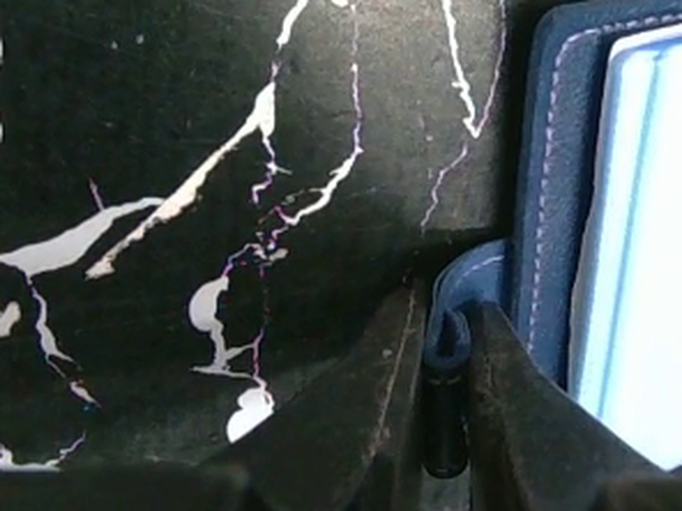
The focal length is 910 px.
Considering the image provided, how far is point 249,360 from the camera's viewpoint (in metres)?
0.147

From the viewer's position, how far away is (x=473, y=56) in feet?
0.414

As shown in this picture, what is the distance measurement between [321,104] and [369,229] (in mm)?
23

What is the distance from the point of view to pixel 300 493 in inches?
2.94

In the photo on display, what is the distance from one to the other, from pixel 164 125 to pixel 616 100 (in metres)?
0.061

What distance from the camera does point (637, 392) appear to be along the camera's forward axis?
160 millimetres

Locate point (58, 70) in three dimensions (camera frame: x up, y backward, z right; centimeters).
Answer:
(2.2, -11.2, -3.4)

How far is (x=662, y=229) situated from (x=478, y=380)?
0.049m

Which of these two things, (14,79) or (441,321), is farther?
(441,321)

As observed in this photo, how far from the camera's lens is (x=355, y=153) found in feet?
0.427

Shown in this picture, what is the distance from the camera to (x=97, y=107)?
11.6 cm

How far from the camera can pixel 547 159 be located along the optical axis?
0.129m

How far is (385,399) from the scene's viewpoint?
10.0 cm

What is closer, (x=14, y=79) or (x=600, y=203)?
(x=14, y=79)

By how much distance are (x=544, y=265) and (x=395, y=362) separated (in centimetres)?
3.9

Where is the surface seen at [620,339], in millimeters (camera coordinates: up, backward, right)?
(-14, -150, 48)

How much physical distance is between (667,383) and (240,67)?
9.8 centimetres

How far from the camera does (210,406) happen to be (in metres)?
0.150

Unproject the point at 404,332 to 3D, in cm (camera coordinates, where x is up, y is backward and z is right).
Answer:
(-1.1, -12.5, 0.9)

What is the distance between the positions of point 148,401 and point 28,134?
0.159 feet

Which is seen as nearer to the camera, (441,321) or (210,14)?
(210,14)
